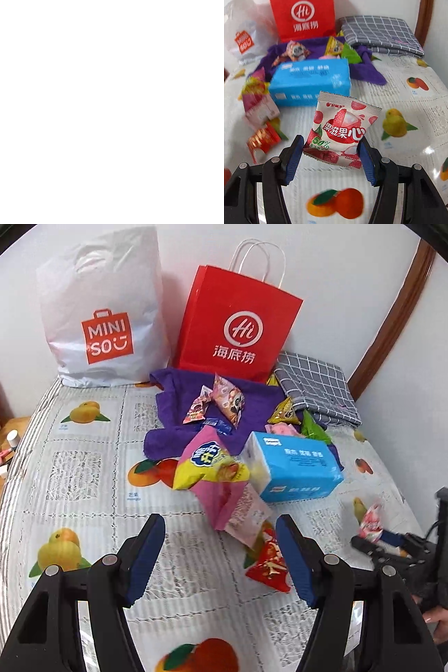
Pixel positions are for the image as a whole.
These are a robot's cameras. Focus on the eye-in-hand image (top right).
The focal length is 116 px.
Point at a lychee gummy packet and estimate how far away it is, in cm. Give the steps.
Location: (340, 128)
Opposite edges: (313, 122), (362, 137)
Apparent size = sqrt((362 - 313)^2 + (137 - 122)^2) = 51 px
Real size: about 4.8 cm
Distance from the camera = focal length * real size / apparent size = 116 * 4.8 / 51 = 10.9 cm
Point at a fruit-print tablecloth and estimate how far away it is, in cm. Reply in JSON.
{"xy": [412, 145], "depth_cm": 16.4}
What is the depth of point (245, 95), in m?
0.202
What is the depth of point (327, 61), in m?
0.224
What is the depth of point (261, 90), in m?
0.225
